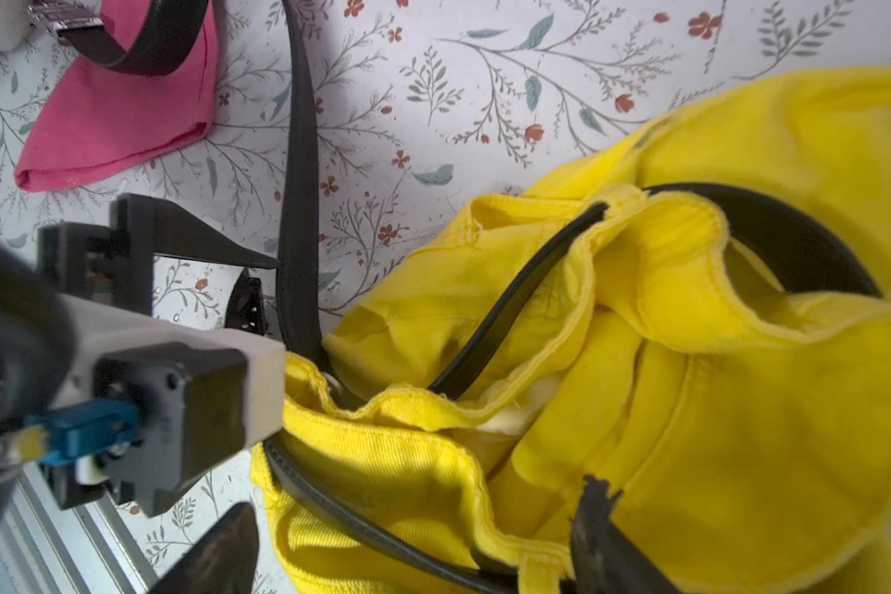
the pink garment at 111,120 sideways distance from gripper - left 10.4 inches
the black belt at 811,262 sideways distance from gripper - right 6.3 inches
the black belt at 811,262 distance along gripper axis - 3.6 inches
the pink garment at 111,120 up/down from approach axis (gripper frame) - up 2.5 inches
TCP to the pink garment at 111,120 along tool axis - 12.1 inches
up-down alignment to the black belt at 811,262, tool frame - up 1.1 inches
